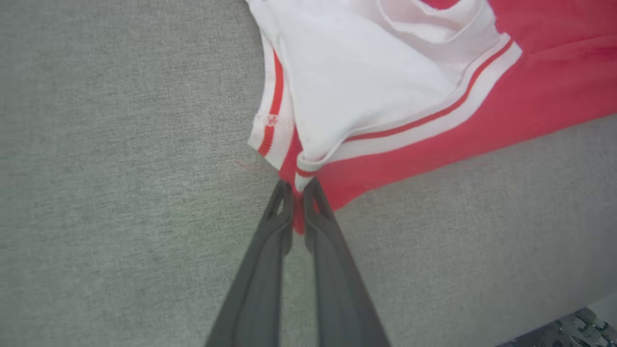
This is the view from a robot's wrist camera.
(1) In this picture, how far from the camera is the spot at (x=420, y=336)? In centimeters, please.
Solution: approx. 13.6 centimeters
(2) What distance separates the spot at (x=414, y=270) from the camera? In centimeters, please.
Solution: approx. 14.1 centimeters
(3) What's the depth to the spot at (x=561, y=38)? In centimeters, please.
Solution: approx. 16.1 centimeters
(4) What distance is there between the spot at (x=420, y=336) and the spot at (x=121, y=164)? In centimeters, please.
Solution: approx. 19.9 centimeters
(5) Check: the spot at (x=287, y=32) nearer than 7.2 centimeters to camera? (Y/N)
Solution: N
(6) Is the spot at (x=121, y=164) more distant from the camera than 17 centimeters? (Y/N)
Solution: N
